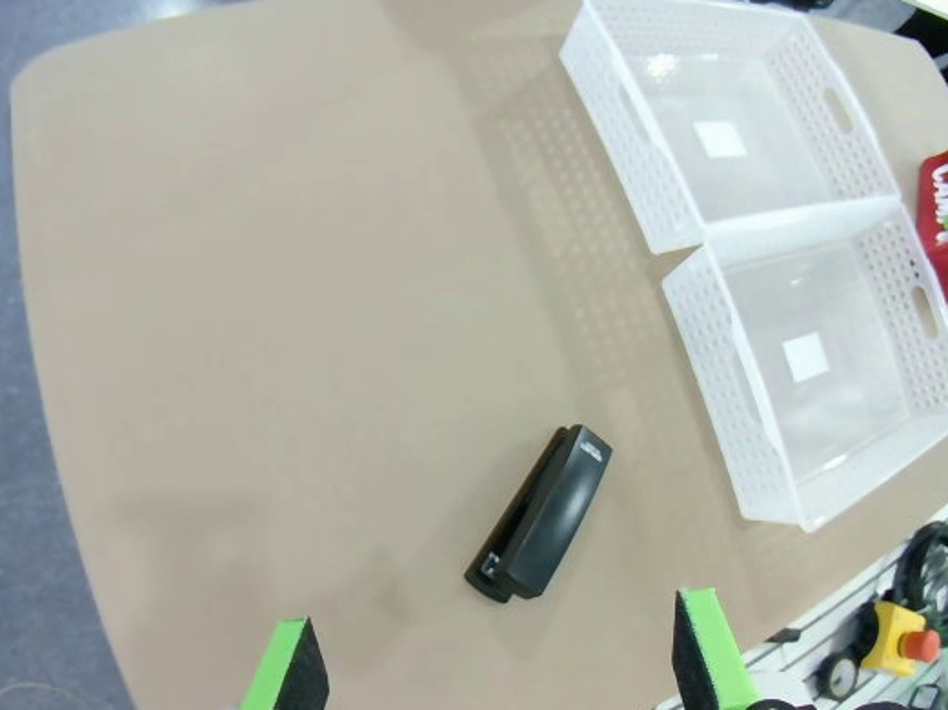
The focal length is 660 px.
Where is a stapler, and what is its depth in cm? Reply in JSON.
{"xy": [543, 514], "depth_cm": 37.8}
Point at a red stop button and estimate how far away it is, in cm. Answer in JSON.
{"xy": [899, 636], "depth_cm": 59.9}
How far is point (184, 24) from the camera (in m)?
0.409
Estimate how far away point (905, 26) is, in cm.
117.4
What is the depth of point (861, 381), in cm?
52.2
